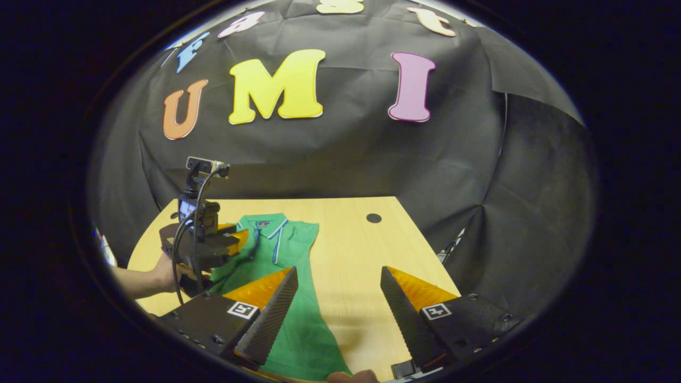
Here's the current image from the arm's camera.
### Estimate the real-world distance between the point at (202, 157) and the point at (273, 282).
69.3 centimetres

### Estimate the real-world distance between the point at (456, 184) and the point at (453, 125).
27.6 centimetres

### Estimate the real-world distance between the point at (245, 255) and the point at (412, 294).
44.8 centimetres

